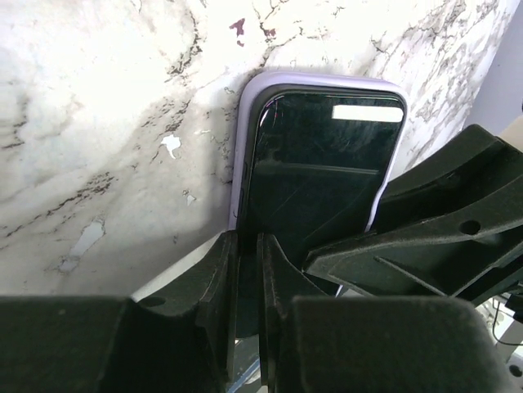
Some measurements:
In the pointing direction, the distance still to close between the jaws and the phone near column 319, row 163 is 2.2cm.
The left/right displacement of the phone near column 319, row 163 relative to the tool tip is 3.1cm right.
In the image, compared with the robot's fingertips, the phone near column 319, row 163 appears higher.
